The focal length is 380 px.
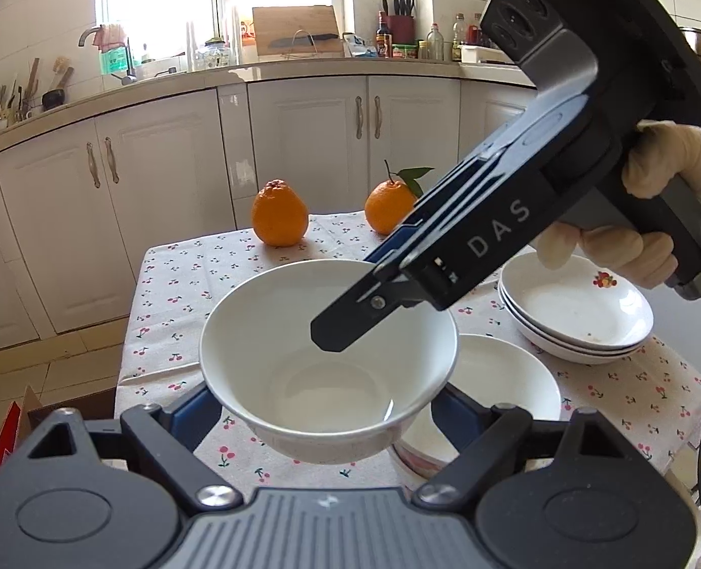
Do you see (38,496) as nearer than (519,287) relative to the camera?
Yes

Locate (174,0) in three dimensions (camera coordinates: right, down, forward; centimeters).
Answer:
(-72.2, -122.2, 113.7)

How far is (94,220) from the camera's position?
0.96 m

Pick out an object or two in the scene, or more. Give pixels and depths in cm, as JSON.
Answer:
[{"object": "white bowl", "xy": [327, 366], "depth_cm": 18.3}, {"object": "cherry-print tablecloth", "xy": [211, 280], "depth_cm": 46.4}]

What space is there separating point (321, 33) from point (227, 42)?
1.268ft

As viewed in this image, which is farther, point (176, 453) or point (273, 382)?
point (273, 382)

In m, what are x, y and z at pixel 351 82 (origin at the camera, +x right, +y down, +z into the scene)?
(0.011, -0.641, 1.078)

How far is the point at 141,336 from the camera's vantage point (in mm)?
364

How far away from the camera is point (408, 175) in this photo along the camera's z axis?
53.1 cm

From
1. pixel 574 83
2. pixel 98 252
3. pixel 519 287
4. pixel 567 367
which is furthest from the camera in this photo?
pixel 98 252

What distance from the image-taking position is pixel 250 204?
3.783 feet

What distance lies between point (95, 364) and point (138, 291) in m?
0.94

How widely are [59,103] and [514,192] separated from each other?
1.66 metres

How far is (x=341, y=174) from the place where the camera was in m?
1.23

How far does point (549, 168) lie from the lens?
0.299 ft

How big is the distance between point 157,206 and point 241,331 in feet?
3.45

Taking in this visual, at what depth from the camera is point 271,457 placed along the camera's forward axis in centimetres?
24.9

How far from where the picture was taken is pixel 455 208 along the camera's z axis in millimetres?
114
